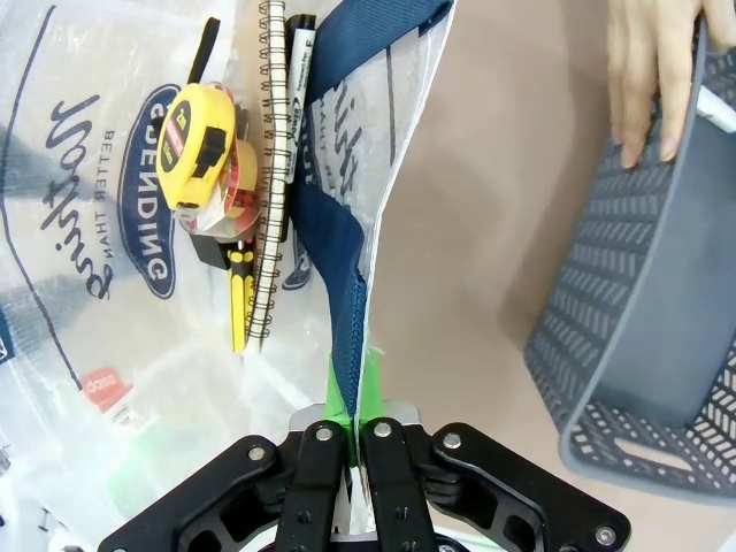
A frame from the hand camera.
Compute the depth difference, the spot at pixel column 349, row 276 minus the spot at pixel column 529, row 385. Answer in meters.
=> -0.196
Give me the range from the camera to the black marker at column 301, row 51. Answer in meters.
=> 0.166
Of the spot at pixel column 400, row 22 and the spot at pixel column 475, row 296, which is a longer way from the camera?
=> spot at pixel column 475, row 296
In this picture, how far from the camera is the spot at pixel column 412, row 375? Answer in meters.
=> 0.345
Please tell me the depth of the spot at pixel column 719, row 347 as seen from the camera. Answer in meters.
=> 0.296
